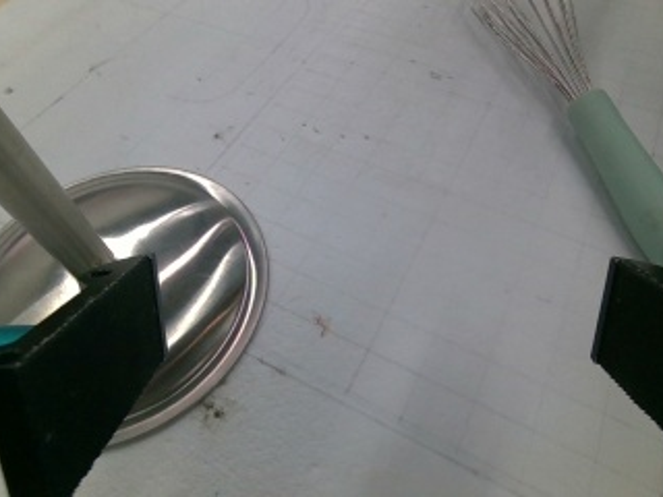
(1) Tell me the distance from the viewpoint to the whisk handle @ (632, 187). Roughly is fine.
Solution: 216 mm
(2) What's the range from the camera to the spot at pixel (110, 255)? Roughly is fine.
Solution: 202 mm
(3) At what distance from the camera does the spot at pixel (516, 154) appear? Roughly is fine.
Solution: 257 mm
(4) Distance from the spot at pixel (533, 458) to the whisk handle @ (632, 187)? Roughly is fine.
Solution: 137 mm
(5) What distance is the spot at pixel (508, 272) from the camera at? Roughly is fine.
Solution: 215 mm
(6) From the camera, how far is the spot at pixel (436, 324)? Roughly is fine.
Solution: 203 mm
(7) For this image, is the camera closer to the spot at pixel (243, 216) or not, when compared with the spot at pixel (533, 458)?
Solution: no
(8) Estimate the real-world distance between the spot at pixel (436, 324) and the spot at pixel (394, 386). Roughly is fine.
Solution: 35 mm
